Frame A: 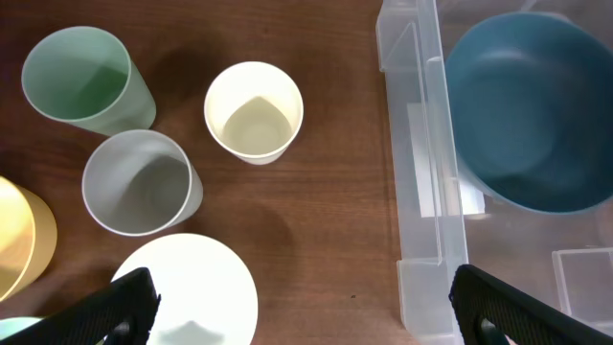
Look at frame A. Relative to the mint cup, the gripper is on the right.
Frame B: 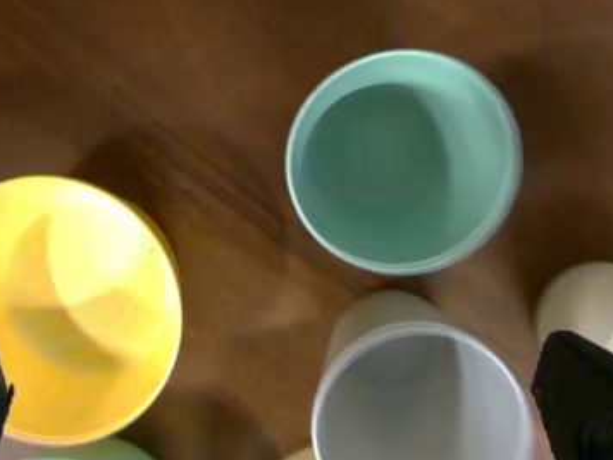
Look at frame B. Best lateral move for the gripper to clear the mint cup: left.
